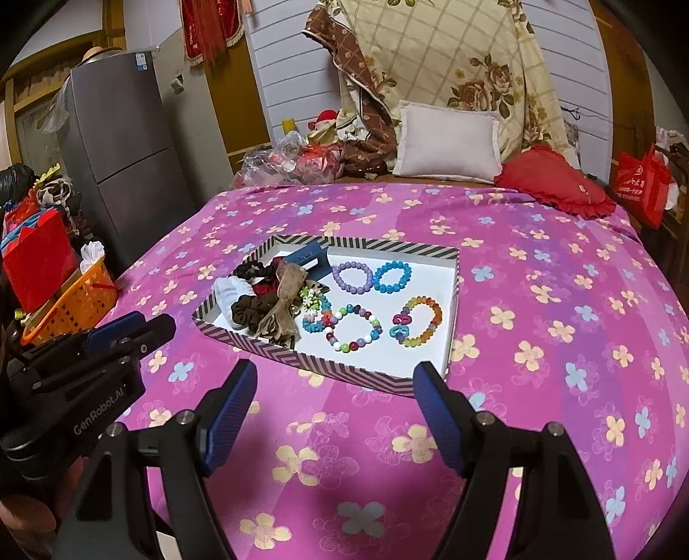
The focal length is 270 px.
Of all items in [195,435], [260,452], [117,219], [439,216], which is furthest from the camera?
[117,219]

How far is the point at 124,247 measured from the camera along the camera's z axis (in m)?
1.020

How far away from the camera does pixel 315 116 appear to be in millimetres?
1075

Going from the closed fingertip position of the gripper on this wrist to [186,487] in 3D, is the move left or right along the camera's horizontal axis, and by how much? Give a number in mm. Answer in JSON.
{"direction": "left", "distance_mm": 38}

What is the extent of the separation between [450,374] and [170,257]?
0.704m

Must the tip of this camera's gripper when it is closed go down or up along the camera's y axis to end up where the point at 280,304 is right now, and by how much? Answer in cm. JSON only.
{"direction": "up", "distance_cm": 2.5}

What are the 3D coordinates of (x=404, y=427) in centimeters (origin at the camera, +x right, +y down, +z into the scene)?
(6.6, 12.1, 21.4)

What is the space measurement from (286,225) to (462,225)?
39.6 cm

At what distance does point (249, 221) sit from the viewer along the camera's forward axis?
0.665 metres

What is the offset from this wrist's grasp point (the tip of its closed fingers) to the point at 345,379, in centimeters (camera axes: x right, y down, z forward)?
(1.2, 4.9, 12.8)

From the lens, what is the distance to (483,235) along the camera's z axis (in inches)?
17.08

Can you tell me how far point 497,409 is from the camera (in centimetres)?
20.0

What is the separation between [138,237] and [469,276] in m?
1.460

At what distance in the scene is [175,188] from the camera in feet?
4.107

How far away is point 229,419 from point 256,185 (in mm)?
986

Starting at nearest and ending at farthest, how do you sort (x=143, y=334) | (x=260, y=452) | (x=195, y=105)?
(x=143, y=334) → (x=260, y=452) → (x=195, y=105)

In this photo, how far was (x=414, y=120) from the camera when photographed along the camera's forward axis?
33.28 inches

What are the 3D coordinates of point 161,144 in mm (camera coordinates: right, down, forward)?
(-959, -843, 1069)

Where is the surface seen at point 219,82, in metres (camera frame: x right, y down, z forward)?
(-0.639, -1.209, 1.030)

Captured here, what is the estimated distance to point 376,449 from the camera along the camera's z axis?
20.3cm

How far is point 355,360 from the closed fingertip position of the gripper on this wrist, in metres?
0.160

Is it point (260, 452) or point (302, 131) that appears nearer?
point (260, 452)

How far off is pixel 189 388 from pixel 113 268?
131.8 centimetres

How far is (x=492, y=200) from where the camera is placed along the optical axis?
512 mm

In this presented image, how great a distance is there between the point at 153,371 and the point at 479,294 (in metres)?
0.482

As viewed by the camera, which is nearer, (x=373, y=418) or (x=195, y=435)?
(x=195, y=435)
